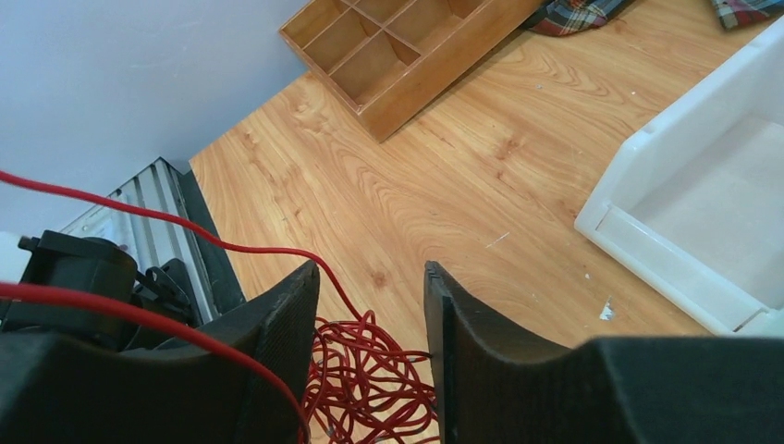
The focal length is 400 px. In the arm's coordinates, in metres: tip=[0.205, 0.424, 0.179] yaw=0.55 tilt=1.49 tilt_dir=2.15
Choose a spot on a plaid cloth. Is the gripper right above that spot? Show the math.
Plaid cloth: pixel (564, 18)
Spot straight below the gripper: (462, 378)
Error right in the image ≈ 0.148 m
Error up in the image ≈ 0.336 m
Image right, in the arm's axes = (cos(yaw), sin(yaw)) = (cos(0.55), sin(0.55)) = (0.853, 0.523)
Image up, in the arm's axes = (-sin(yaw), cos(yaw)) = (-0.523, 0.853)
Move = error right * image right + error up * image up = 0.148 * (0.853, 0.523) + 0.336 * (-0.523, 0.853) = (-0.049, 0.364) m
New position = tip + move = (0.205, 0.424) + (-0.049, 0.364) = (0.156, 0.788) m
Length of the move = sqrt((-0.049)^2 + 0.364^2) = 0.367 m
Lined up (within 0.02 m)? 0.367 >= 0.02, so no
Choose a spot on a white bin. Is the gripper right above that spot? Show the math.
White bin: pixel (681, 213)
Spot straight below the gripper: (462, 378)
Error right in the image ≈ 0.170 m
Error up in the image ≈ 0.098 m
Image right, in the arm's axes = (cos(yaw), sin(yaw)) = (cos(0.55), sin(0.55)) = (0.853, 0.523)
Image up, in the arm's axes = (-sin(yaw), cos(yaw)) = (-0.523, 0.853)
Move = error right * image right + error up * image up = 0.170 * (0.853, 0.523) + 0.098 * (-0.523, 0.853) = (0.094, 0.173) m
New position = tip + move = (0.205, 0.424) + (0.094, 0.173) = (0.299, 0.597) m
Length of the move = sqrt(0.094^2 + 0.173^2) = 0.197 m
Lined up (within 0.02 m)? 0.197 >= 0.02, so no
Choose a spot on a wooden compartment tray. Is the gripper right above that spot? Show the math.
Wooden compartment tray: pixel (385, 50)
Spot straight below the gripper: (462, 378)
Error right in the image ≈ -0.044 m
Error up in the image ≈ 0.355 m
Image right, in the arm's axes = (cos(yaw), sin(yaw)) = (cos(0.55), sin(0.55)) = (0.853, 0.523)
Image up, in the arm's axes = (-sin(yaw), cos(yaw)) = (-0.523, 0.853)
Move = error right * image right + error up * image up = -0.044 * (0.853, 0.523) + 0.355 * (-0.523, 0.853) = (-0.223, 0.280) m
New position = tip + move = (0.205, 0.424) + (-0.223, 0.280) = (-0.018, 0.704) m
Length of the move = sqrt((-0.223)^2 + 0.280^2) = 0.358 m
Lined up (within 0.02 m)? 0.358 >= 0.02, so no
